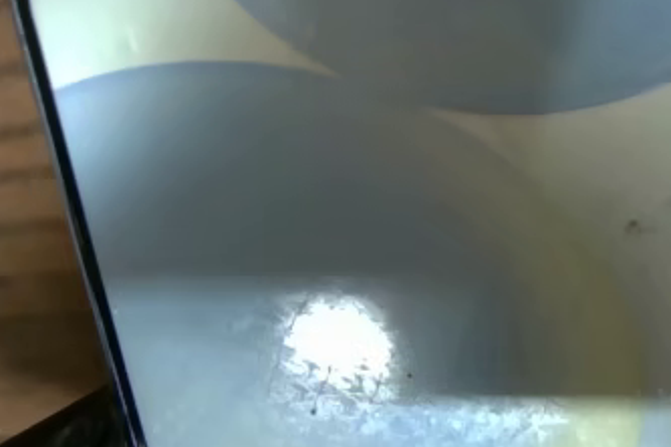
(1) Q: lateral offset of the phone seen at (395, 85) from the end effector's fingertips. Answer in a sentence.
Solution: The left-right offset of the phone seen at (395, 85) with respect to the end effector is 0.001 m to the left.
